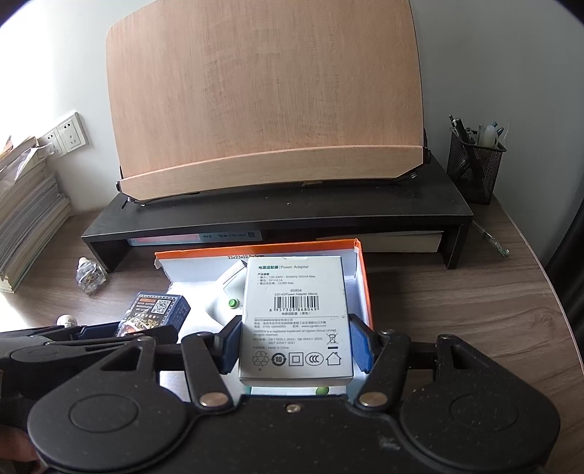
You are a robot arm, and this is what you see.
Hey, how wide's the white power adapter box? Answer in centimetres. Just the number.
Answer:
5.1
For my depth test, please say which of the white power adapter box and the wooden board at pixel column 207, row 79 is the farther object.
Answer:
wooden board
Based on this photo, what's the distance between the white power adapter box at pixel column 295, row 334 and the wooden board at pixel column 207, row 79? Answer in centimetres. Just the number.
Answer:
28.2
